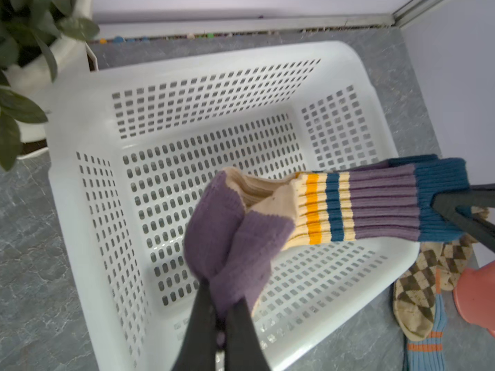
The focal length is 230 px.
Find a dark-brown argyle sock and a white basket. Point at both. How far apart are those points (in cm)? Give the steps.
Dark-brown argyle sock: pixel (414, 301), depth: about 38.5 cm
White basket: pixel (273, 111), depth: about 35.5 cm
Difference in the image plane: about 37.6 cm
Depth difference = 38.5 - 35.5 = 3.0 cm
Total distance = sqrt(difference in the image plane^2 + depth difference^2) = sqrt(37.6^2 + 3.0^2) = 37.7 cm
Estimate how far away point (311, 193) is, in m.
0.213
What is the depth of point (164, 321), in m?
0.265
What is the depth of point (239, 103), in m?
0.306
